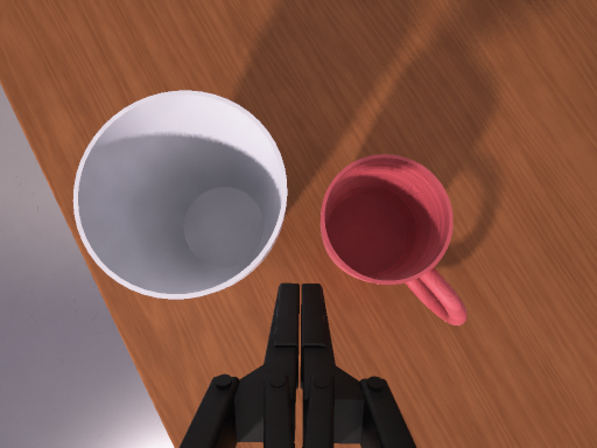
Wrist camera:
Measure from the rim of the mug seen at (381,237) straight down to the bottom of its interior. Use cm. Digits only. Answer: 7
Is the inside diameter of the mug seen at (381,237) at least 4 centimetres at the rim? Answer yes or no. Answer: yes
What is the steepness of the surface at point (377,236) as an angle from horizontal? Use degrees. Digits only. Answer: 0
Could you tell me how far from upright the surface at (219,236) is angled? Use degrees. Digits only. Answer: 90
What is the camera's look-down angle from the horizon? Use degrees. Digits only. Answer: 81
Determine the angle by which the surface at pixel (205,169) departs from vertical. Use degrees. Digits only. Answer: 13
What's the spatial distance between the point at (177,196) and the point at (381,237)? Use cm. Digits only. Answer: 14
